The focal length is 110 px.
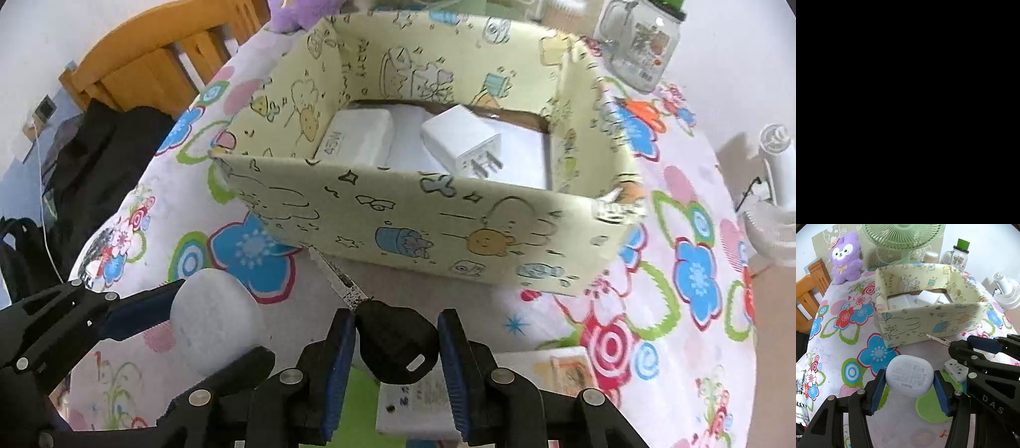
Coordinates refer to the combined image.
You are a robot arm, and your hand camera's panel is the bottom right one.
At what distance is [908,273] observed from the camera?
0.216m

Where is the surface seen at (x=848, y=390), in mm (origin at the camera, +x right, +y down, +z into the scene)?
(-112, 100, 154)

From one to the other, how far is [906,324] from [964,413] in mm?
122

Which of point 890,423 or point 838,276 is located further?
point 838,276

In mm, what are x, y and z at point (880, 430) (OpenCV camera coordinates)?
(-48, 159, 122)

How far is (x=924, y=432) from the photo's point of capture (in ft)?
0.402

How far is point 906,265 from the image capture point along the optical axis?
0.201m

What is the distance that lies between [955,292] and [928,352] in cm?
16.9

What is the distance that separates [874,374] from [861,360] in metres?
0.037

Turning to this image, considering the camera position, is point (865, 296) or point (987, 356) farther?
point (865, 296)

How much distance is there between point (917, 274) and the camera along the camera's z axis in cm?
22.4

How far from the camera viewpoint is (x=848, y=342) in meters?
0.204

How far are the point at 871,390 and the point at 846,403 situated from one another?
0.026m

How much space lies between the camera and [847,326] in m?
0.227

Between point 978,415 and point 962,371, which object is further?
point 962,371

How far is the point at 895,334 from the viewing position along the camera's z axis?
159mm

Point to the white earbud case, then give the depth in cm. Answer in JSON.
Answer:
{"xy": [909, 379], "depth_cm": 9.9}

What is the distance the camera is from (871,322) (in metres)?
0.233
